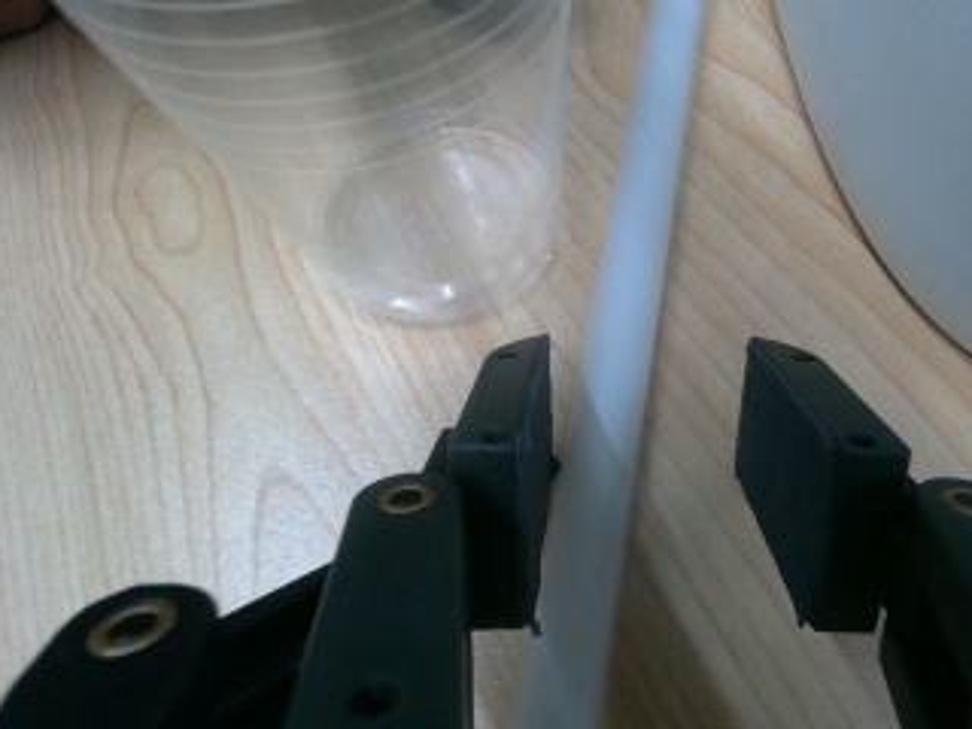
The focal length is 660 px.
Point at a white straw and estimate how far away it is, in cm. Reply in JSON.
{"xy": [566, 669], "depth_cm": 10.0}
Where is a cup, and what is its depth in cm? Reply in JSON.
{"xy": [438, 220], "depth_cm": 12.3}
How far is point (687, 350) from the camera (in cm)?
12.2
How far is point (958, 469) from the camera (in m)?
0.111
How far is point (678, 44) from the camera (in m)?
0.148
